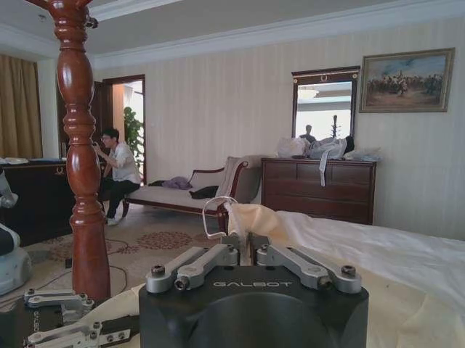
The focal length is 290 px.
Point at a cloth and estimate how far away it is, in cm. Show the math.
Location: (126, 170)
Edge pixels: (122, 141), (127, 180)
Apparent size = sqrt((127 - 122)^2 + (180 - 141)^2) = 39 px
Real size ≈ 52.1 cm
Depth = focal length * real size / apparent size = 290 * 52.1 / 39 = 387.4 cm
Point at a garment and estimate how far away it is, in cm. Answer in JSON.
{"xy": [118, 188], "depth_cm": 364.5}
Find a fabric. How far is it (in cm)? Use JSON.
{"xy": [19, 119], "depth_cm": 402.2}
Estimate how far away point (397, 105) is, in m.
3.002
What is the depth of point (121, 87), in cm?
493.2
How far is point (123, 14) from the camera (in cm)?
320.8
